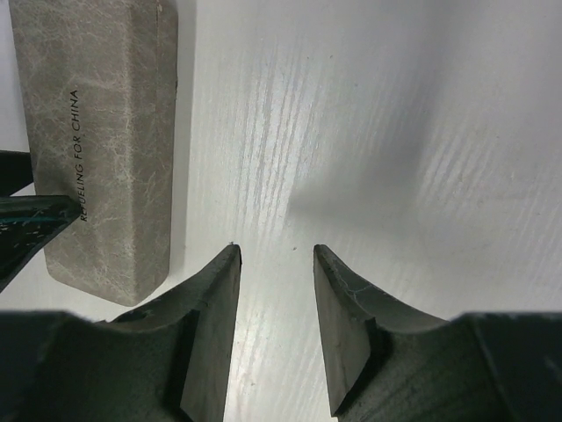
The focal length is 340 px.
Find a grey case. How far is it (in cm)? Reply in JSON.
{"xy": [98, 59], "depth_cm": 14.3}
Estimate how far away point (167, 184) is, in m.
0.186
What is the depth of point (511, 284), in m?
0.153
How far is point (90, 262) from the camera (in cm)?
18.7
